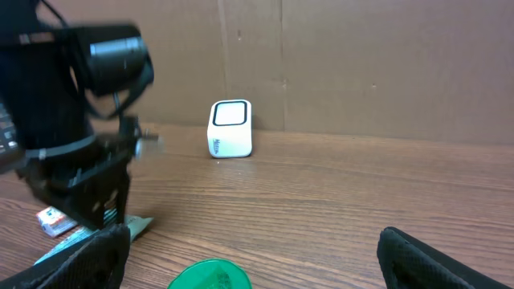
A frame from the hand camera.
1. How much more must the gripper move forward for its fingers to be level with the small red-and-white box at pixel (56, 221)?
A) 8 inches B) 5 inches
A
2. do i go right to grab the small red-and-white box at pixel (56, 221)?
A) Yes B) No
B
